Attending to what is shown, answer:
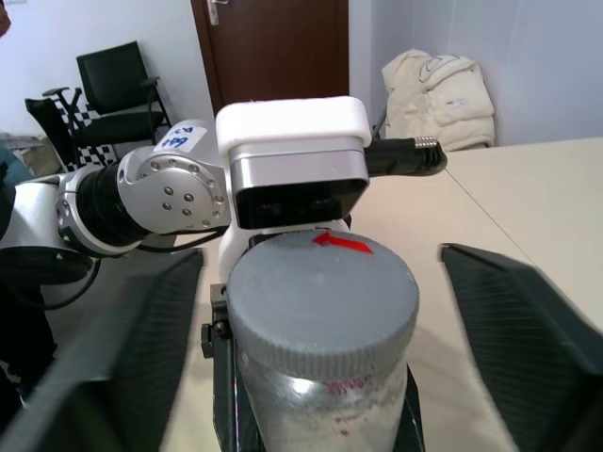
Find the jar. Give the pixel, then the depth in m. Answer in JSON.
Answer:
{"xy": [324, 415], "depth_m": 0.077}

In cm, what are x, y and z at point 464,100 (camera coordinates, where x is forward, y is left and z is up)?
(103.1, -47.2, 34.1)

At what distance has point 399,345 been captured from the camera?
0.073m

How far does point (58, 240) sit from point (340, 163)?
0.746ft

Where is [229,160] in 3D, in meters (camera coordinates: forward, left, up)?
(0.101, 0.018, 0.017)

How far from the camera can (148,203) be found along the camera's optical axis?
0.725 feet

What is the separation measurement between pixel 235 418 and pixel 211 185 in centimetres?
13.8

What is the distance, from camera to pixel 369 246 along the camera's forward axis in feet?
0.315

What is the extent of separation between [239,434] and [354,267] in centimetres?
5.4

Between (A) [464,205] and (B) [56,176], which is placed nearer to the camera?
(B) [56,176]

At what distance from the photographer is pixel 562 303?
66 millimetres

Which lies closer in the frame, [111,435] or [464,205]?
[111,435]

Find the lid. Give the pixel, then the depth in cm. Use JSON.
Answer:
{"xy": [320, 297], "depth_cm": 7.8}

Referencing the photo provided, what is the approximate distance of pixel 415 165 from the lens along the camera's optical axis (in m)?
0.144

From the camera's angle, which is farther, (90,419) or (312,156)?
(312,156)

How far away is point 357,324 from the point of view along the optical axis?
0.234 feet

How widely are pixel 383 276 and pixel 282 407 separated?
0.036m

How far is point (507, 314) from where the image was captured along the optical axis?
73 millimetres

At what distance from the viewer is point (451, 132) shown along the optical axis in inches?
40.99
